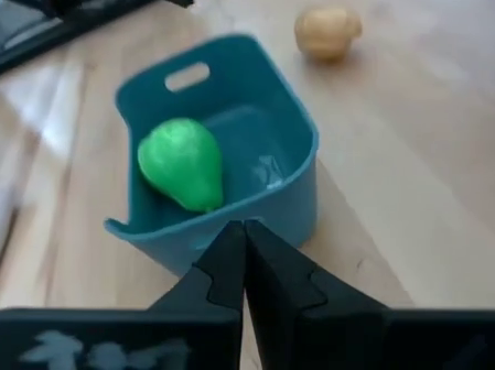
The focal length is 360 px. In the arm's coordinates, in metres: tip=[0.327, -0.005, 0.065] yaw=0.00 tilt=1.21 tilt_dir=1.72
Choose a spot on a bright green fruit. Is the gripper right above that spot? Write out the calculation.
Bright green fruit: at (179, 155)
Spot straight below the gripper: (293, 332)
Error right in the picture ≈ -0.040 m
Error up in the picture ≈ 0.090 m
Picture right, in the arm's axes = (cos(yaw), sin(yaw)) = (cos(0.00), sin(0.00)) = (1.000, 0.000)
Picture up, in the arm's axes = (-sin(yaw), cos(yaw)) = (0.000, 1.000)
Move = error right * picture right + error up * picture up = -0.040 * (1.000, 0.000) + 0.090 * (0.000, 1.000) = (-0.040, 0.090) m
Goal = tip + move = (0.327, -0.005) + (-0.040, 0.090) = (0.287, 0.085) m
Distance to move = sqrt((-0.040)^2 + 0.090^2) = 0.098 m
Lined up (within 0.02 m)? 0.098 >= 0.02, so no
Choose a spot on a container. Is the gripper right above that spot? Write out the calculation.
Container: at (240, 99)
Spot straight below the gripper: (293, 332)
Error right in the picture ≈ -0.005 m
Error up in the picture ≈ 0.168 m
Picture right, in the arm's axes = (cos(yaw), sin(yaw)) = (cos(0.00), sin(0.00)) = (1.000, 0.000)
Picture up, in the arm's axes = (-sin(yaw), cos(yaw)) = (0.000, 1.000)
Move = error right * picture right + error up * picture up = -0.005 * (1.000, 0.000) + 0.168 * (0.000, 1.000) = (-0.005, 0.168) m
Goal = tip + move = (0.327, -0.005) + (-0.005, 0.168) = (0.322, 0.163) m
Distance to move = sqrt((-0.005)^2 + 0.168^2) = 0.168 m
Lined up (within 0.02 m)? 0.168 >= 0.02, so no
